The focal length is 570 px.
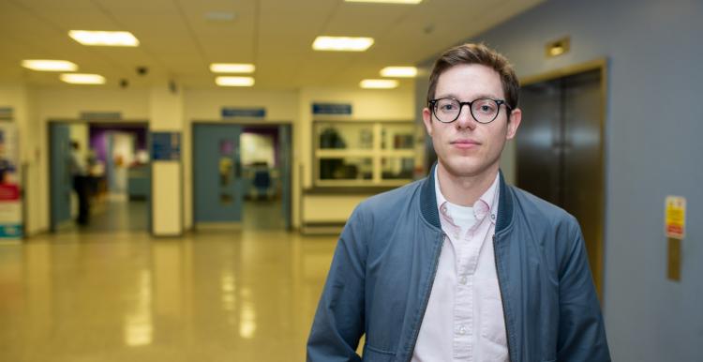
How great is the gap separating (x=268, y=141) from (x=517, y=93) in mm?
21713

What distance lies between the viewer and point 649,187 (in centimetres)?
381

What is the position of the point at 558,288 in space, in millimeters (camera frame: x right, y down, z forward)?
(549, 285, 1518)

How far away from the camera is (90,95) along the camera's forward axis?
38.7 feet

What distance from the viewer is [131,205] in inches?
722

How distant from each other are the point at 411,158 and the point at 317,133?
2.10 m

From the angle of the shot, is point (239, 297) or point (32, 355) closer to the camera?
point (32, 355)

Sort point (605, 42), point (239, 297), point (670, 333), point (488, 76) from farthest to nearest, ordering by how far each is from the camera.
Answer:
point (239, 297), point (605, 42), point (670, 333), point (488, 76)

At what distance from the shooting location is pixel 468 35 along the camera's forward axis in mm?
6664

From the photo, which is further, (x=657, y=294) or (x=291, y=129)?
(x=291, y=129)

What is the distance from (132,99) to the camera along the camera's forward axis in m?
12.0

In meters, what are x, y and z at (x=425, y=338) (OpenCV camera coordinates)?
(0.19, 0.41, 1.48)

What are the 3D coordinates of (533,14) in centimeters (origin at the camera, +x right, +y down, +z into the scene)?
(170, -155, 534)

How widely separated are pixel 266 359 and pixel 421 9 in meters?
3.48

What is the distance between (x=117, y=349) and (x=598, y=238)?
156 inches

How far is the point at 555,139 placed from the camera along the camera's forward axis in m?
5.32

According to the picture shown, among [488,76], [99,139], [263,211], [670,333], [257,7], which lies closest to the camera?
[488,76]

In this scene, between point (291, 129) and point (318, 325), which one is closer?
point (318, 325)

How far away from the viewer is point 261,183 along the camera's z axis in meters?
20.2

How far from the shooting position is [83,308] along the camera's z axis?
6055mm

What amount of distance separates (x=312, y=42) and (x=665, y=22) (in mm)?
4302

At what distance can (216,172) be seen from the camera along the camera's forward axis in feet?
41.0

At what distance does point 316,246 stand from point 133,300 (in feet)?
14.4
